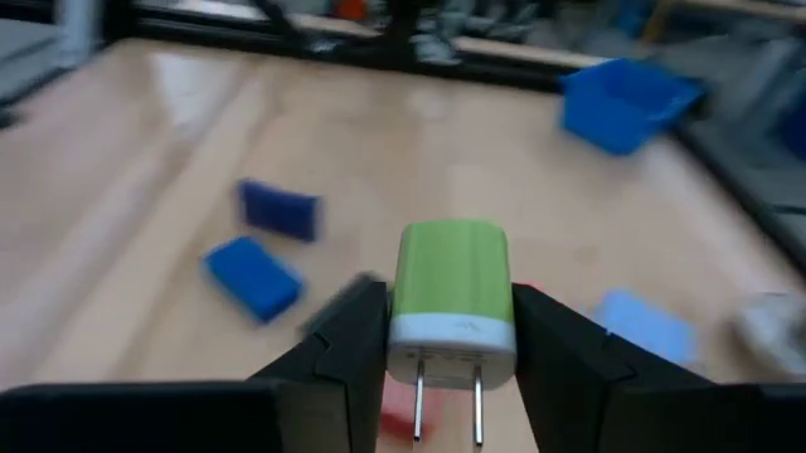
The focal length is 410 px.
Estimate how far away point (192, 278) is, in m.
0.27
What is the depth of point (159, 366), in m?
0.22
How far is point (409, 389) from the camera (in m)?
0.20
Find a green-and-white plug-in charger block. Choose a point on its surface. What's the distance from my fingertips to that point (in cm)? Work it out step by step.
Where the fingertips would meet: at (444, 298), depth ≈ 10.9 cm
Green-and-white plug-in charger block: at (451, 326), depth ≈ 7.9 cm
Ahead = object depth - fingertip depth = 7.9 - 10.9 = -3.0 cm
Right of the fingertips ≈ -0.1 cm
Down from the fingertips ≈ 0.1 cm
Distance = √(ahead² + right² + down²) = √((-3.0)² + (-0.1)² + 0.1²) = 3.0 cm
